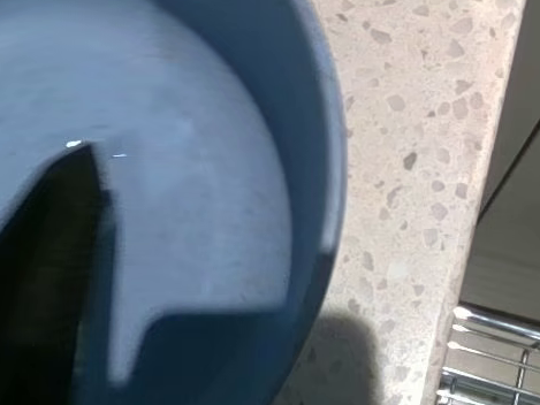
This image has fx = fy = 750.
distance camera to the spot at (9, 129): 15.9 centimetres.
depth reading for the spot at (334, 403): 15.4 centimetres.
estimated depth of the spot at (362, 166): 16.5 centimetres.
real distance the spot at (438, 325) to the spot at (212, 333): 4.7 centimetres.
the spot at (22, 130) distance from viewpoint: 15.9 centimetres.
